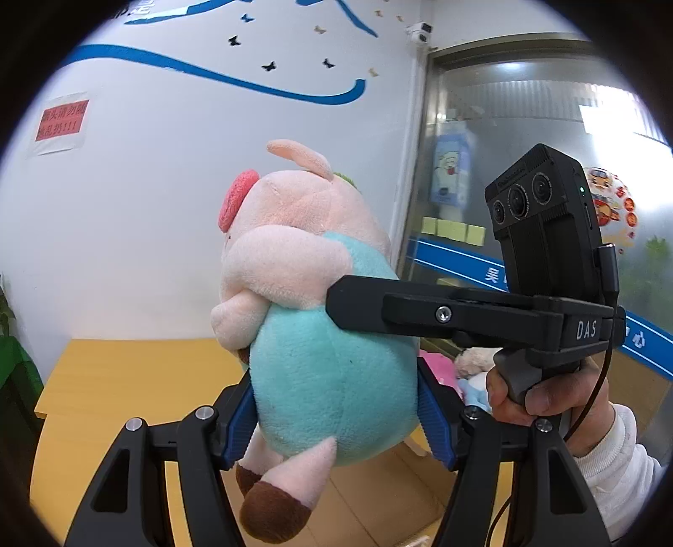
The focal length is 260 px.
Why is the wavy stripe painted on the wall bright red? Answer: The wavy stripe on the wall is actually blue, not red.
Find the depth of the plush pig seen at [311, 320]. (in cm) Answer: 9.3
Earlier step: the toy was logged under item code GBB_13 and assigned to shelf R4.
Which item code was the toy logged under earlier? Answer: GBB_13
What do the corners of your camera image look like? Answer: The corners are dark, with the scene showing inside a rounded view.
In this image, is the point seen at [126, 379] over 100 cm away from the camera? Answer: no
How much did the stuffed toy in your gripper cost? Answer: I can't tell what the toy cost from a photo.
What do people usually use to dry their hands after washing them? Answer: A towel
